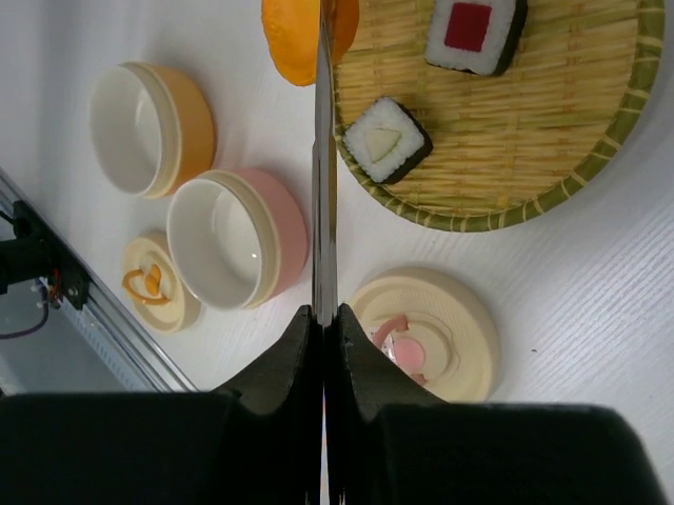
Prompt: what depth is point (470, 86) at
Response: 23.7 cm.

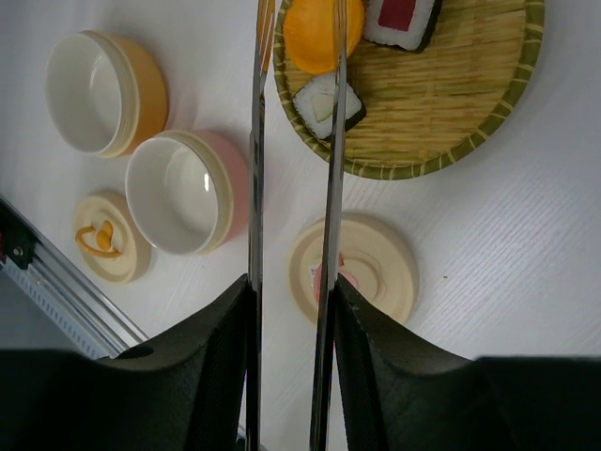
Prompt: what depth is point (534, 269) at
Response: 26.3 cm.

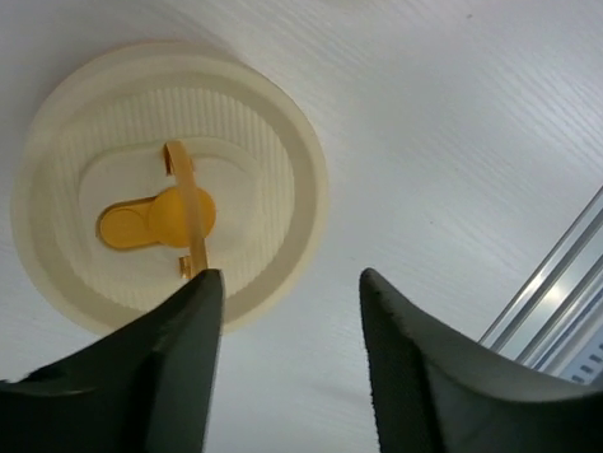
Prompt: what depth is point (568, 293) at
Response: 36.2 cm.

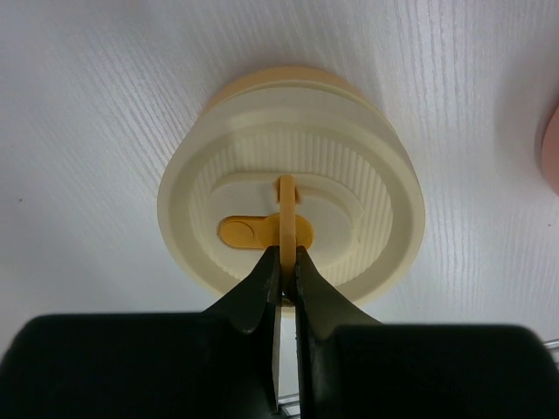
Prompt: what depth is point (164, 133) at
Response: 18.9 cm.

